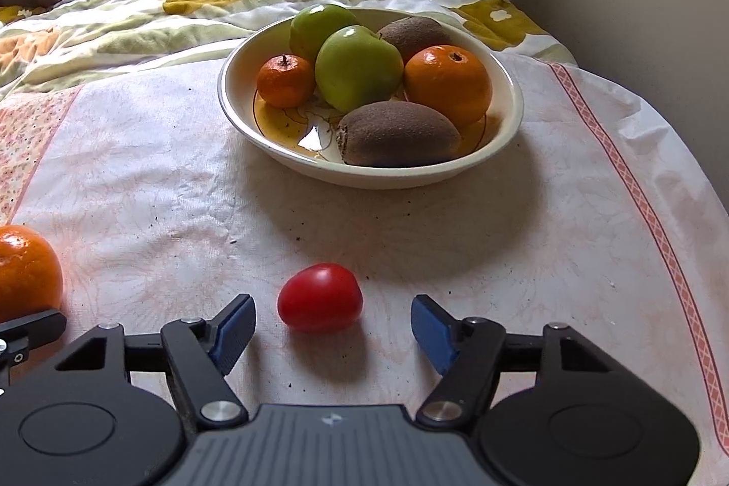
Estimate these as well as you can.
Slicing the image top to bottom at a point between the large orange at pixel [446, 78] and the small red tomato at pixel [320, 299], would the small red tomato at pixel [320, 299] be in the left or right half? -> left
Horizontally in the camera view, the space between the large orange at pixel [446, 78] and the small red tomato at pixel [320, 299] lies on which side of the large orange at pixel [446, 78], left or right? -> left
